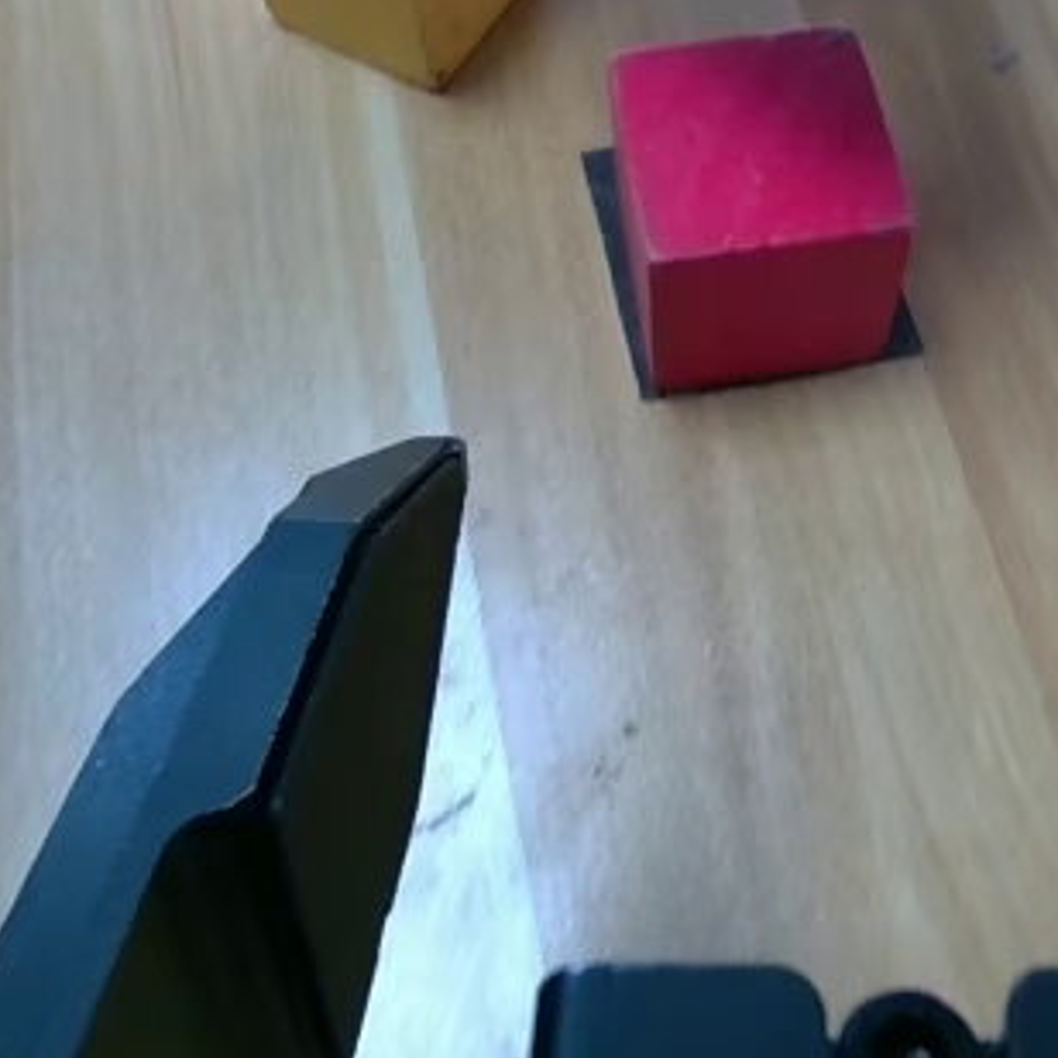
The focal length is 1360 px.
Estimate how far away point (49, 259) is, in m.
0.234
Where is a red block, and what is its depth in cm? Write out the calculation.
Pixel: (767, 221)
Edges: (740, 40), (789, 373)
Size in pixels = sqrt((789 - 740)**2 + (373 - 40)**2) = 337 px
Actual size ~ 5.3 cm
Depth = focal length * actual size / size in pixels = 1360 * 5.3 / 337 = 21.4 cm
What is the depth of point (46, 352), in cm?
22.6
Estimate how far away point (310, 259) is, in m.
0.237
